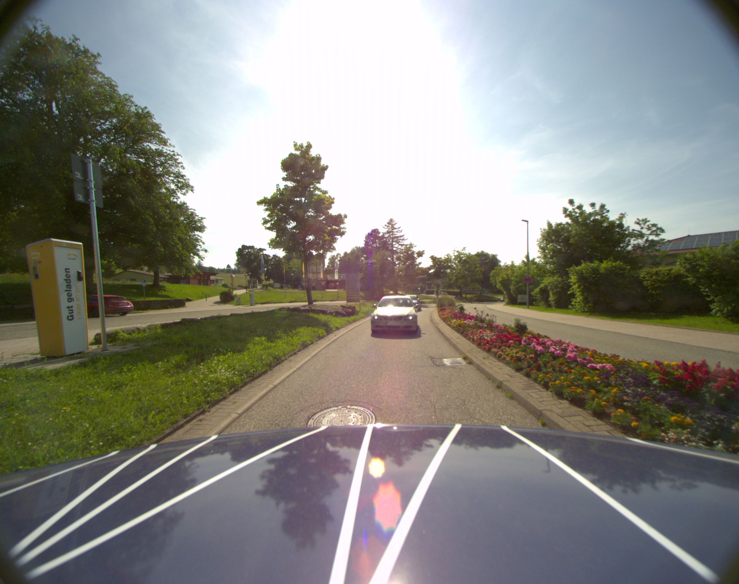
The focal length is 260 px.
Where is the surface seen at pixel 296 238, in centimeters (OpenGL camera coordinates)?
(-405, 306, -1422)

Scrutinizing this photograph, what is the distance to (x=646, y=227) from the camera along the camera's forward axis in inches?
737

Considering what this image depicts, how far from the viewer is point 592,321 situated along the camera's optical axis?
517 inches

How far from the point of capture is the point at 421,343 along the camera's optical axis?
28.0ft

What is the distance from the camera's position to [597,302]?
48.1ft

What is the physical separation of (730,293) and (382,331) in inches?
487

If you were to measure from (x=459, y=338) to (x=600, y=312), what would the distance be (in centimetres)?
1176

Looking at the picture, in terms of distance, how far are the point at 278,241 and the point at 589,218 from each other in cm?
2263

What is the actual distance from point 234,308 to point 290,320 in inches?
789

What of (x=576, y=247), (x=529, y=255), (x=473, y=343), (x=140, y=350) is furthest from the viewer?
(x=529, y=255)

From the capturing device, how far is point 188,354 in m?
5.28

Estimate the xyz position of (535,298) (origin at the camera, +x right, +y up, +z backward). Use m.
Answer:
(18.30, -0.44, -28.86)

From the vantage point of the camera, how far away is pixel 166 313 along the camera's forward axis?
20.7 meters

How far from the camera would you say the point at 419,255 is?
3862 centimetres

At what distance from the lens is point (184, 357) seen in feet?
16.8

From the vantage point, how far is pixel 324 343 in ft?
27.5

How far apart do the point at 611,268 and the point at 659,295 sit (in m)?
2.35

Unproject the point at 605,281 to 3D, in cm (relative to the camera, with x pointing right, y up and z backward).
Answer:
(1290, 76, -1425)

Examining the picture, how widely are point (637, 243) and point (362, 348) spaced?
68.4ft

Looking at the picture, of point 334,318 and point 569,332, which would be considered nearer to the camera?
point 569,332

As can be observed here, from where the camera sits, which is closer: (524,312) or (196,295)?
(524,312)

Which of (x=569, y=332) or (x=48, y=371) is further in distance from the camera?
(x=569, y=332)

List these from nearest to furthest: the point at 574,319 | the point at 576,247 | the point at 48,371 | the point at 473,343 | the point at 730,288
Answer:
the point at 48,371 → the point at 473,343 → the point at 730,288 → the point at 574,319 → the point at 576,247
